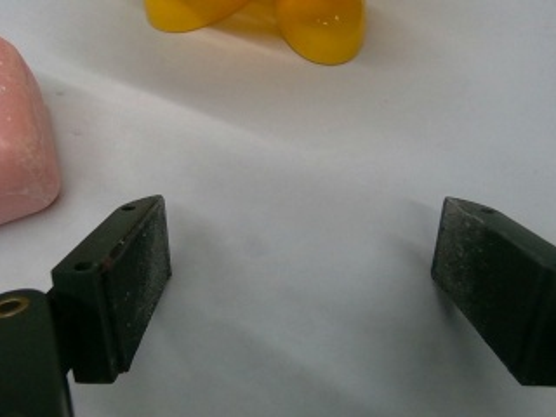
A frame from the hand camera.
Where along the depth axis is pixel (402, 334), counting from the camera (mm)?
97 mm.
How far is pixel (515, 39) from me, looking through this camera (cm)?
15.1 cm.
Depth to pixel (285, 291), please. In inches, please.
4.0 in.
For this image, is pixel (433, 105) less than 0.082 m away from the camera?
Nope.
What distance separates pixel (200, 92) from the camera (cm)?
13.3 cm.
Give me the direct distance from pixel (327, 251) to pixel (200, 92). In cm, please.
7.2 cm.
